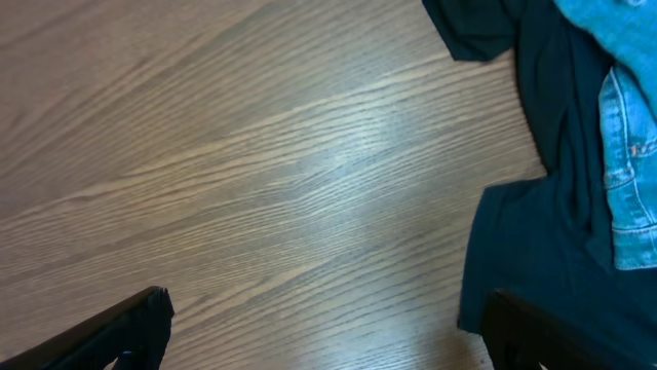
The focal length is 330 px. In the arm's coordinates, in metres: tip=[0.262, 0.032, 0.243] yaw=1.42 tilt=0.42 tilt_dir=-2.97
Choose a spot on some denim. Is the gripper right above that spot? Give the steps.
Denim: at (628, 124)
Spot straight below the gripper: (361, 210)
Offset right in the picture ≈ 0.208 m
Offset up in the picture ≈ 0.077 m
Picture right, in the arm's axes = (cos(yaw), sin(yaw)) = (cos(1.42), sin(1.42)) = (0.150, 0.989)
Picture up, in the arm's axes = (-sin(yaw), cos(yaw)) = (-0.989, 0.150)
Move = offset right * picture right + offset up * picture up = 0.208 * (0.150, 0.989) + 0.077 * (-0.989, 0.150) = (-0.045, 0.217) m
Target = tip + move = (0.262, 0.032) + (-0.045, 0.217) = (0.217, 0.249) m
Length of the move = sqrt((-0.045)^2 + 0.217^2) = 0.222 m
Lined up (within 0.02 m)? 0.222 >= 0.02, so no
